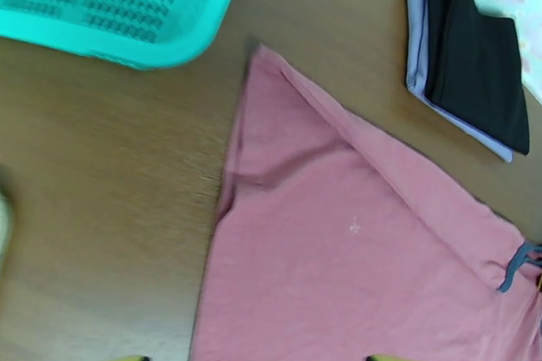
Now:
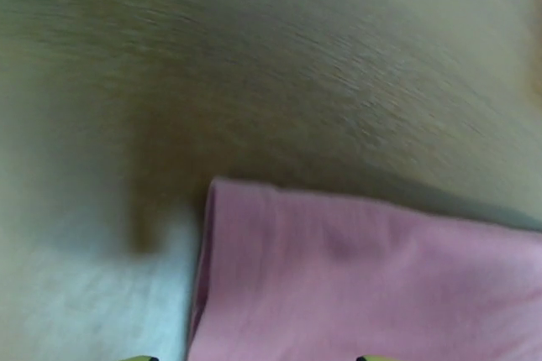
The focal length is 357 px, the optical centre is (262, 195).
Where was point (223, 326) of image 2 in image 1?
[218, 227]
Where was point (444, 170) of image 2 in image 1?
[320, 152]
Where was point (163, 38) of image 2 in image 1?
[189, 99]
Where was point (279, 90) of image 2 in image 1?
[236, 119]
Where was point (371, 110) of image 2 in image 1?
[277, 126]
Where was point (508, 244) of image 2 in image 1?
[381, 196]
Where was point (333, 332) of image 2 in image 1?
[274, 236]
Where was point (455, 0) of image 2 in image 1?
[319, 70]
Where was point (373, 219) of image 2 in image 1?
[285, 175]
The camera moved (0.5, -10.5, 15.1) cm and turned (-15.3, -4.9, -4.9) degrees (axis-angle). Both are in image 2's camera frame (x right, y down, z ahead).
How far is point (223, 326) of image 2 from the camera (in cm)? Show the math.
Match in image 1: (218, 227)
Lens distortion: too large to triangulate
Depth ≈ 13.3 cm
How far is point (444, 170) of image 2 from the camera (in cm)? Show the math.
Match in image 1: (320, 152)
Lens distortion: too large to triangulate
Depth ≈ 14.2 cm
